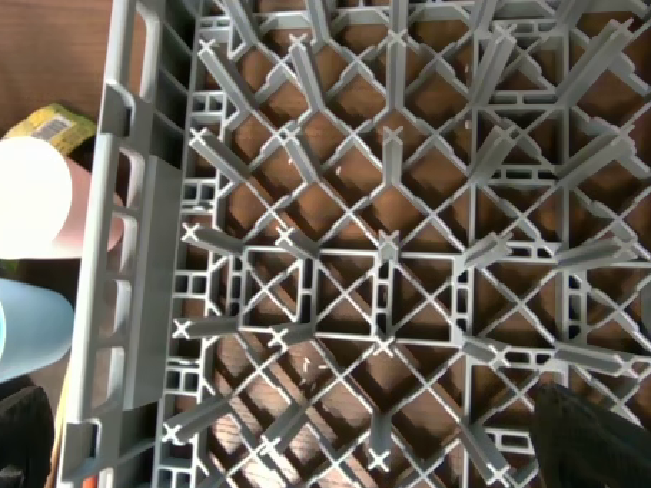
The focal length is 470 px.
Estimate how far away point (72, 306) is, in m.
0.36
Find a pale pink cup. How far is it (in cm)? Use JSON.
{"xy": [29, 185], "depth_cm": 28.3}
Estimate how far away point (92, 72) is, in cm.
38.7
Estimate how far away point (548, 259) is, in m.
0.28
